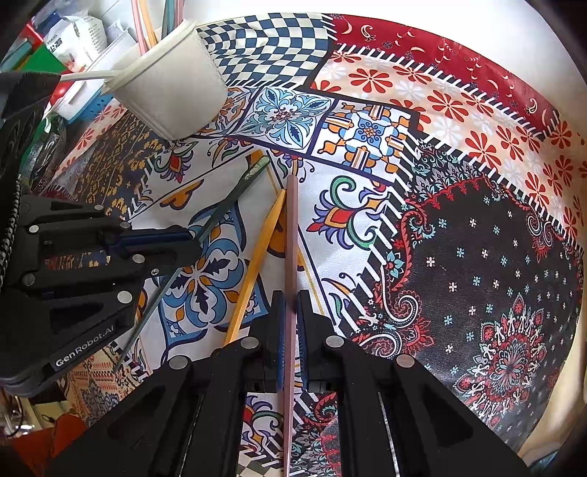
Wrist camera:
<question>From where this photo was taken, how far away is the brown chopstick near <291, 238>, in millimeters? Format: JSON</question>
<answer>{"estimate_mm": 134}</answer>
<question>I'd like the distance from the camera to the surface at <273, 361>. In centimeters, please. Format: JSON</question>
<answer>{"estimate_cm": 7.3}</answer>
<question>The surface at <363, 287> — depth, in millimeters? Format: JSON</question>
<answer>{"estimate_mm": 123}</answer>
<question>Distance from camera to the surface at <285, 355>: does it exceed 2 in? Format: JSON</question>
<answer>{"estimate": true}</answer>
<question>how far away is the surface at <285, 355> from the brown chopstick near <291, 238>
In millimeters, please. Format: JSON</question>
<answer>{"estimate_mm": 69}</answer>
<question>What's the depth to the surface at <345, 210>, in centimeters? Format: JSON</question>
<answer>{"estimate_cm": 13.5}</answer>
